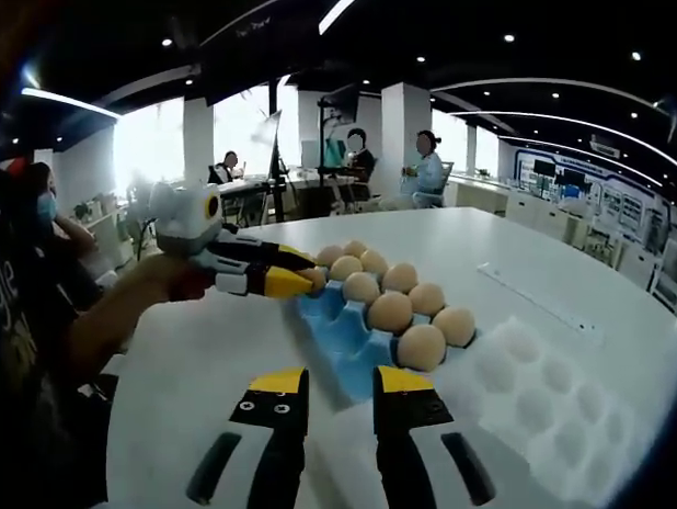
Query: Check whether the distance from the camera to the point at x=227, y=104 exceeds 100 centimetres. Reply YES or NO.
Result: YES.
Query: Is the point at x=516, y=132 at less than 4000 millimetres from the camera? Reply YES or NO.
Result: NO.
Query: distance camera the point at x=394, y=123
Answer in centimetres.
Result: 384.2 centimetres.
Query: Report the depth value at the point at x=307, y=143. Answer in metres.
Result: 4.068 metres.
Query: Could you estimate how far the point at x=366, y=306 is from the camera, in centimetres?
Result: 23.0 centimetres.
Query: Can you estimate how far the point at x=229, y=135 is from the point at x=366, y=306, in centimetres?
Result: 472.9 centimetres.
